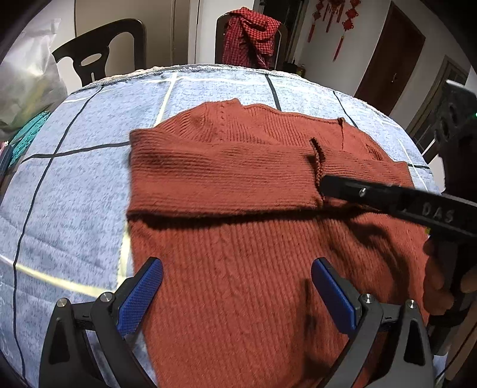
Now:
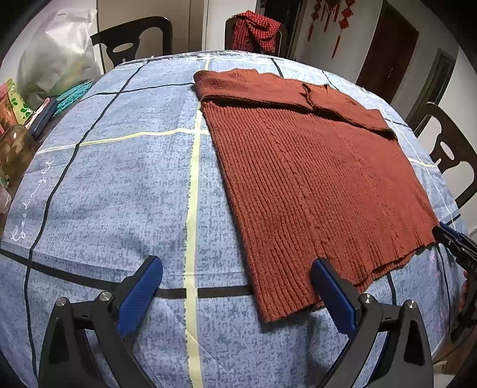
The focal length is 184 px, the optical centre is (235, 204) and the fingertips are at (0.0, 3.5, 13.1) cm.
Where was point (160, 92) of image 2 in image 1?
[90, 166]
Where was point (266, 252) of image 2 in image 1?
out of view
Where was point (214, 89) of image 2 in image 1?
[151, 182]
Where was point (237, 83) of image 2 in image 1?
[193, 156]
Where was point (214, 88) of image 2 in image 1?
[151, 176]
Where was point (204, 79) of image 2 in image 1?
[138, 153]
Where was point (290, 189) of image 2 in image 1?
out of view
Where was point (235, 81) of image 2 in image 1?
[190, 149]
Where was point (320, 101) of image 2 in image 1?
[334, 171]
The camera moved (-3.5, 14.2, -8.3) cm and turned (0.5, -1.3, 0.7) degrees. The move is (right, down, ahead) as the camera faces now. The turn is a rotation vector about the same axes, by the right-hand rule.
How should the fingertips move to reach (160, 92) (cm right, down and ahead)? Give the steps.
Same point in image 1: (90, 166)
Lens distortion: too large to triangulate
Depth by eye ≈ 23.6 cm
Right of the camera ≈ -12.0 cm
Down from the camera ≈ -17.9 cm
From the fingertips = (right, down, depth) - fingertips = (-12.0, -17.9, 23.6) - (0.0, 3.5, 13.1) = (-12.0, -21.4, 10.5) cm
If I closed now, would that point be between the fingertips? no
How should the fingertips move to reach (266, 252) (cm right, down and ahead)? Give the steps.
Same point in image 1: out of view, so can't triangulate
Depth by eye ≈ 11.3 cm
Right of the camera = (x - centre x) × depth / focal length = (266 - 235) × 11.3 / 184 = 1.9 cm
Down from the camera = (y - centre y) × depth / focal length = (252 - 204) × 11.3 / 184 = 2.9 cm
From the fingertips = (right, down, depth) - fingertips = (1.9, 2.9, 11.3) - (0.0, 3.5, 13.1) = (1.9, -0.6, -1.8) cm
If I closed now, would that point be between the fingertips? yes
